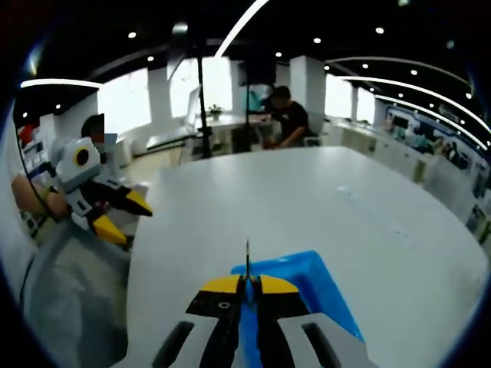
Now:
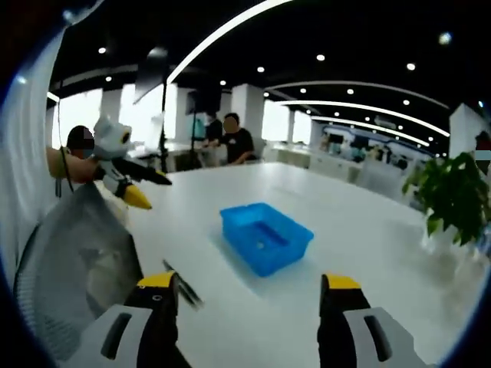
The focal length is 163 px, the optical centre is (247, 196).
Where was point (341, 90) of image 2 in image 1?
[404, 70]
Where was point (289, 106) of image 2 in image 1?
[352, 82]
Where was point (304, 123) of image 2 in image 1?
[368, 101]
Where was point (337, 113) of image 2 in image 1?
[401, 95]
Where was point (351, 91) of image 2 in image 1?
[415, 72]
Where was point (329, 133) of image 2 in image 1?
[394, 114]
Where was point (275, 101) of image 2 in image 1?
[336, 75]
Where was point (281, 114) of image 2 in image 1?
[343, 89]
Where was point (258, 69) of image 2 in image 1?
[314, 40]
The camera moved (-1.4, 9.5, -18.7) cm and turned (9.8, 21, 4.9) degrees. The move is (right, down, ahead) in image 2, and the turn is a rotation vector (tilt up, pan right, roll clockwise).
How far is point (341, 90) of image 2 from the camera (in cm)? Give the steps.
In image 1: (404, 70)
Lens distortion: too large to triangulate
Depth by eye ≈ 313.2 cm
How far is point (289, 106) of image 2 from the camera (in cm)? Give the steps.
In image 1: (352, 82)
Lens distortion: too large to triangulate
Depth by eye ≈ 531.9 cm
